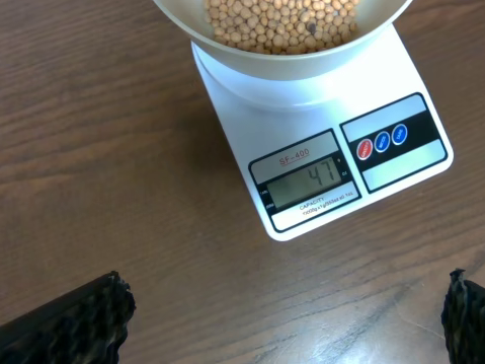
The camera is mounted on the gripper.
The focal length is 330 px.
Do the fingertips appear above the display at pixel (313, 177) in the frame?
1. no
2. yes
1
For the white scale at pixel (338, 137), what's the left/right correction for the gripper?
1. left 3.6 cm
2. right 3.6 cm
2
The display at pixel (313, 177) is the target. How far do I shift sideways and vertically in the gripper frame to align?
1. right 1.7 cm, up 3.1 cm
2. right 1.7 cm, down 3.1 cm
2
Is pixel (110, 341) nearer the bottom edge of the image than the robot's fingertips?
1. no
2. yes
2
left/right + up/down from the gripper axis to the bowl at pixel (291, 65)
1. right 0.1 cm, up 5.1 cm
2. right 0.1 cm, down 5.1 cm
1
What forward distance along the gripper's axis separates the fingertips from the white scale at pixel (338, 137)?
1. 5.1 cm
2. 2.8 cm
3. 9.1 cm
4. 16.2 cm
4
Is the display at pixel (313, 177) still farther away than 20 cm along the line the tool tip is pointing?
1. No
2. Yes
1
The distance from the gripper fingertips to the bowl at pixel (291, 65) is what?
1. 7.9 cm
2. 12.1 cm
2
